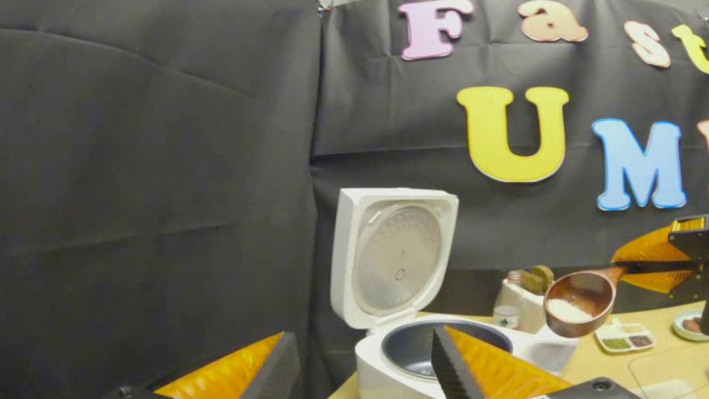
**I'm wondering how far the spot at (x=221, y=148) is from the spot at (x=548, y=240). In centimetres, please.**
about 98.2 centimetres

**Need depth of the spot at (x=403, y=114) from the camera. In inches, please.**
about 38.6 inches

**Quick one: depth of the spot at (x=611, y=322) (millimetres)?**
about 588 millimetres

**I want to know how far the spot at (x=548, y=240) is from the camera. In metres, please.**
about 0.781 metres

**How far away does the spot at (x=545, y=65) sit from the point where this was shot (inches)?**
about 30.8 inches

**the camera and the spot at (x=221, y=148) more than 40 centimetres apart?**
yep

